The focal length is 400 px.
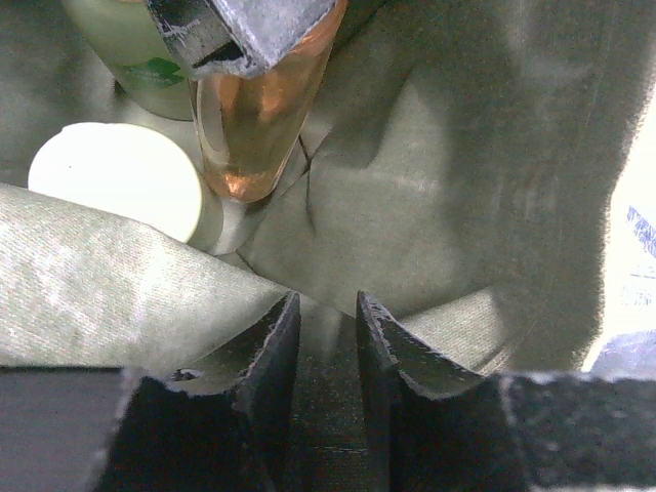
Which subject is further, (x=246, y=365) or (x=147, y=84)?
(x=147, y=84)

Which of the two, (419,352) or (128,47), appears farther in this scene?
(128,47)

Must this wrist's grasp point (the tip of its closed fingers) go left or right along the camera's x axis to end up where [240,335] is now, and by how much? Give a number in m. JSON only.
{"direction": "left", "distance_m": 0.022}

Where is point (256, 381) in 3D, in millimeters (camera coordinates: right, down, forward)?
(-12, 23, 69)

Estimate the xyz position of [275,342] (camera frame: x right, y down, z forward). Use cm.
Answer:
(-1.3, 2.2, 9.6)

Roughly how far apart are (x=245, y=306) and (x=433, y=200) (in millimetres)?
83

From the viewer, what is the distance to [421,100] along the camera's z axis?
0.546ft

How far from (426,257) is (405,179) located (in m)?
0.035

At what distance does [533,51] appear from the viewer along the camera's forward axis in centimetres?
12.3

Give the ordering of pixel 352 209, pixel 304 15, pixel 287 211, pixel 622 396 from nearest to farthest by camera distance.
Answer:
1. pixel 622 396
2. pixel 304 15
3. pixel 352 209
4. pixel 287 211

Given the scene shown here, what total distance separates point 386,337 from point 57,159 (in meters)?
0.139

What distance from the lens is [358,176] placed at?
0.614ft

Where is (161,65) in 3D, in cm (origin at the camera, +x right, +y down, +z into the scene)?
(-8.8, -9.8, 21.1)

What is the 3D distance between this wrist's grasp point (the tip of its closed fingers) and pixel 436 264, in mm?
43

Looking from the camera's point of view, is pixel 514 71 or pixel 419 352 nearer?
pixel 419 352

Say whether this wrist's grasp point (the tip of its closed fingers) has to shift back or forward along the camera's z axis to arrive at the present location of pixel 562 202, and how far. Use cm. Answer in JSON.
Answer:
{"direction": "back", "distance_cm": 3.3}

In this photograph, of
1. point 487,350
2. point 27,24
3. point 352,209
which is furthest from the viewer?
point 27,24

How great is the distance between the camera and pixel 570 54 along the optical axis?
113mm

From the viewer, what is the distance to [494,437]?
0.103ft

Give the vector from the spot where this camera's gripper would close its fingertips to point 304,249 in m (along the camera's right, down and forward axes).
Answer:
(-0.012, -0.018, 0.064)

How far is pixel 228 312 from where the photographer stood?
0.435 ft

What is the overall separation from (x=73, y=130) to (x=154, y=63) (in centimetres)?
7.7

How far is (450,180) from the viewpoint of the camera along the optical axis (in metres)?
0.155

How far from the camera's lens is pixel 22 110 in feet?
0.916

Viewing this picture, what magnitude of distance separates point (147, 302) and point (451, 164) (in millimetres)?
119

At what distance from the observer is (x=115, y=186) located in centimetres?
15.3

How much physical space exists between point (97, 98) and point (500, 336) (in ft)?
1.013
